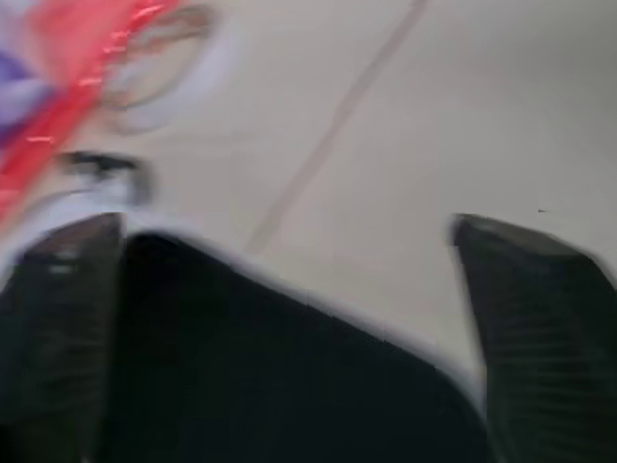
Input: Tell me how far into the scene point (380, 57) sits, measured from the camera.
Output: approx. 25.6 cm
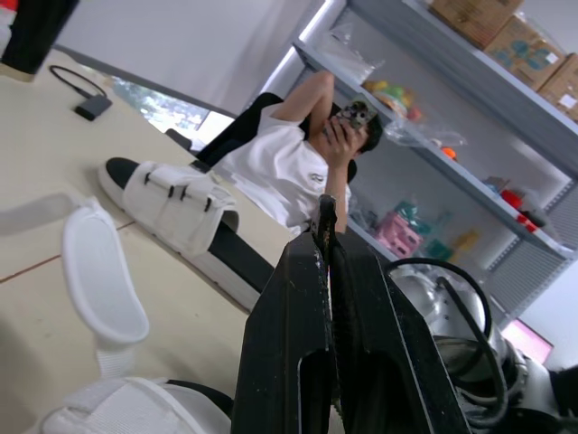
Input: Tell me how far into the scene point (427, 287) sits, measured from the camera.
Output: approx. 27.0 cm
